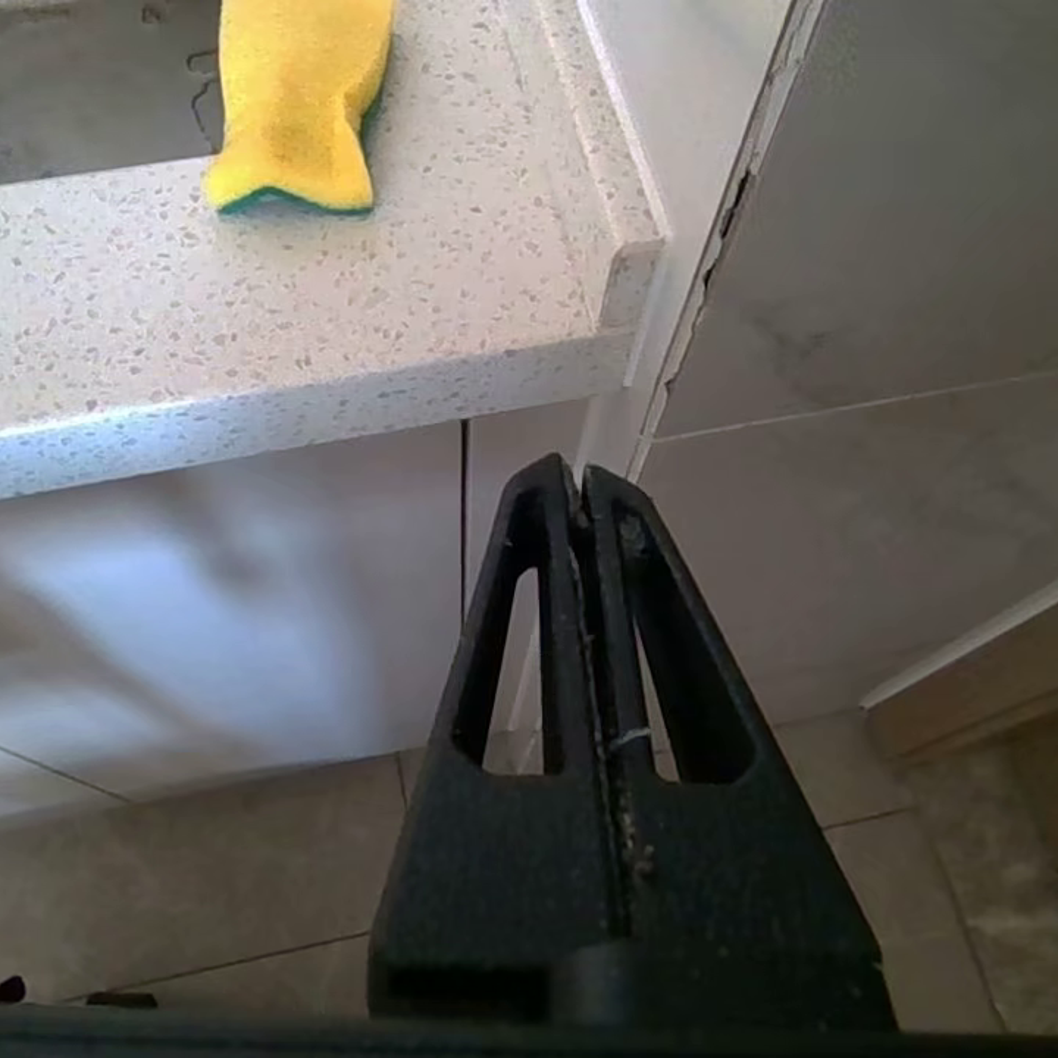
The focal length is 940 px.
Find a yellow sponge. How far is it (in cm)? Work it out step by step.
Pixel: (301, 46)
Edge pixels: (224, 97), (366, 111)
Size in pixels = sqrt((366 - 224)**2 + (111 - 97)**2) = 143 px
Physical size ~ 4.9 cm
Depth = focal length * physical size / size in pixels = 940 * 4.9 / 143 = 32.2 cm
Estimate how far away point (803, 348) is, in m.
0.298
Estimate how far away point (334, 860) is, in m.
1.135
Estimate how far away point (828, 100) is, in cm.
19.8
